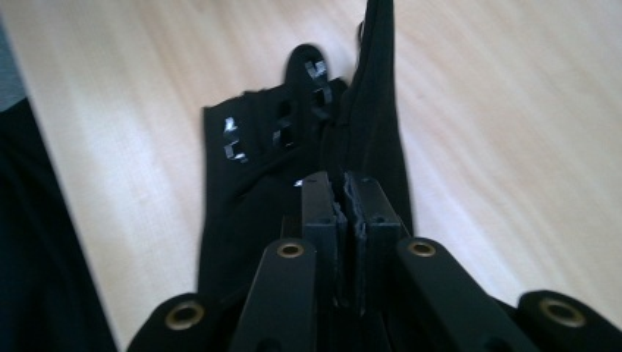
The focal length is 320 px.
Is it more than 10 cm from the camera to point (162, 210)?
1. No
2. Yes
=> 2. Yes
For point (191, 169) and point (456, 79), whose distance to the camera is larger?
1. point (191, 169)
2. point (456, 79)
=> 2. point (456, 79)
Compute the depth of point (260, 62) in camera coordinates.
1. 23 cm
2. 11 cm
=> 1. 23 cm
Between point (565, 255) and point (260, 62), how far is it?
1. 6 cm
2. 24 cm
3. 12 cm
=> 2. 24 cm
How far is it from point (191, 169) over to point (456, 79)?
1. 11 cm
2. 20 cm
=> 2. 20 cm
